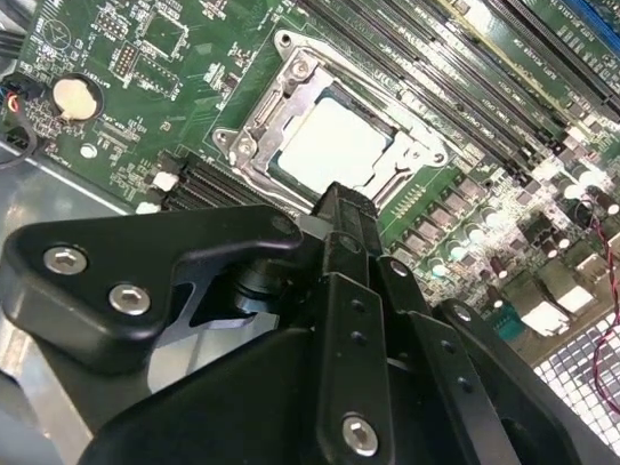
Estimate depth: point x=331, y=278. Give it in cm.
10.0 cm
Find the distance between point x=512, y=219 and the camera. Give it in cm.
25.0 cm
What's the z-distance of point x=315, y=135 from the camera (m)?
0.220 m
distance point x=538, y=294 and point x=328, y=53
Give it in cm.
17.2 cm
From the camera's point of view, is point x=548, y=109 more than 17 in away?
no
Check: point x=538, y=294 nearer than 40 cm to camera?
yes
